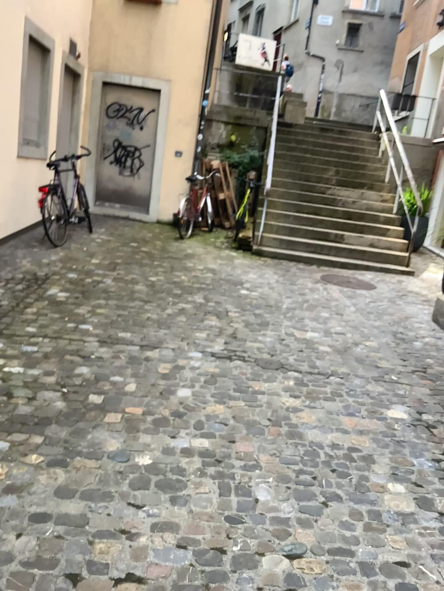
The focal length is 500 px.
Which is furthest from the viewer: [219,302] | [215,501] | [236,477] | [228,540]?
[219,302]

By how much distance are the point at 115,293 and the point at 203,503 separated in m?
2.69

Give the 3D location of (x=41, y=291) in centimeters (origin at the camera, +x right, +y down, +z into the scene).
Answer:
(-158, 2, 436)

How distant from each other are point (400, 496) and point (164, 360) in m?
1.69

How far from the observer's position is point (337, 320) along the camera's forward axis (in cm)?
460

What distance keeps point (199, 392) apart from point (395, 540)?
1.36 m

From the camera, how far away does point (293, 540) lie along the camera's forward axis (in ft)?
6.59

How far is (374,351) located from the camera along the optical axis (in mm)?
3998

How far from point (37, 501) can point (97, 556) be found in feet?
1.29

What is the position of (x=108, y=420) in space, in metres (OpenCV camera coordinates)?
(-0.60, 0.70, 2.64)

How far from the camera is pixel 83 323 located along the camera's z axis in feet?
12.5

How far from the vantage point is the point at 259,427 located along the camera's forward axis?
2.75 m

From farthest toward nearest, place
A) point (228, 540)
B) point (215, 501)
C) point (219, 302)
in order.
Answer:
point (219, 302)
point (215, 501)
point (228, 540)

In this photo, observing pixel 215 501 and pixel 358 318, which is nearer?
pixel 215 501

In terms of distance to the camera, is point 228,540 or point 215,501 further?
point 215,501

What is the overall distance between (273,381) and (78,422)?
1.30 metres

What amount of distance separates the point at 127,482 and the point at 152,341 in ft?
4.97

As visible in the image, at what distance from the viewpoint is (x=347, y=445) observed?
266 centimetres

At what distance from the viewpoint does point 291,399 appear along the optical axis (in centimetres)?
308

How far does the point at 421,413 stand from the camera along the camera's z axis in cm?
308

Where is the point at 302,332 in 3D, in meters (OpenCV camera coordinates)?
(0.69, 0.37, 4.20)

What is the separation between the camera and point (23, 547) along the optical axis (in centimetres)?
183

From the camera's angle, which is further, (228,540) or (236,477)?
(236,477)
